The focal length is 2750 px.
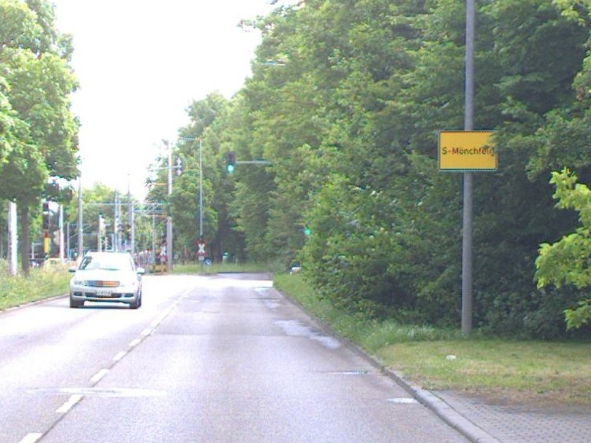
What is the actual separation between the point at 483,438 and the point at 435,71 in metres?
24.3

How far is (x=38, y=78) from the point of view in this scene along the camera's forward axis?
7598 cm

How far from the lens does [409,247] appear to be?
144 feet

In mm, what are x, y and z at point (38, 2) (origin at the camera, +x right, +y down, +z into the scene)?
(-7010, -5968, 75178)

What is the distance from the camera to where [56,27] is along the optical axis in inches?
2973

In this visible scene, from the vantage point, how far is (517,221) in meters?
42.2

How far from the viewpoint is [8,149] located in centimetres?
6185

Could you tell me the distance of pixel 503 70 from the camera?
1664 inches

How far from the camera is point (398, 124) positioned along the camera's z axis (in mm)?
47531

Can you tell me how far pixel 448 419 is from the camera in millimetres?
25564

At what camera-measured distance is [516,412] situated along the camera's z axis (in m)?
25.5

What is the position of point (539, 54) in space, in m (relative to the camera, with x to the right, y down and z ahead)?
(4.22, -2.87, 47.66)

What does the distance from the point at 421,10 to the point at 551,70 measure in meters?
6.98

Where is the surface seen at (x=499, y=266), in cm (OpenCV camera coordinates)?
(323, 71, 4368)
